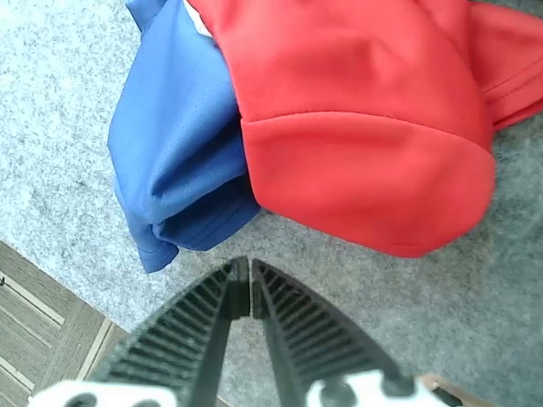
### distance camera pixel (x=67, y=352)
110.5 cm.

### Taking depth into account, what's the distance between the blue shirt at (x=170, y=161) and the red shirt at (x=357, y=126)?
7.3 cm.

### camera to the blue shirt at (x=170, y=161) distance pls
14.7 cm.

